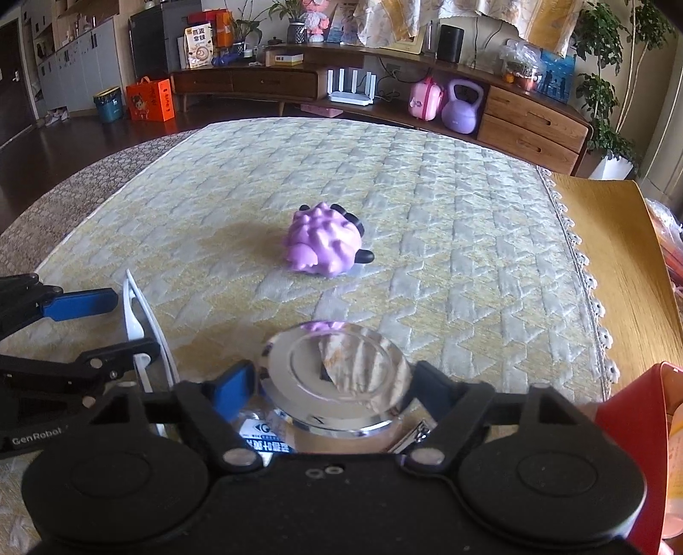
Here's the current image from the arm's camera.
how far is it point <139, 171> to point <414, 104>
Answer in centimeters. 137.2 centimeters
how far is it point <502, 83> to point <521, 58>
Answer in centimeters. 17.1 centimeters
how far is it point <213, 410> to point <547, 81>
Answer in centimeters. 188.0 centimeters
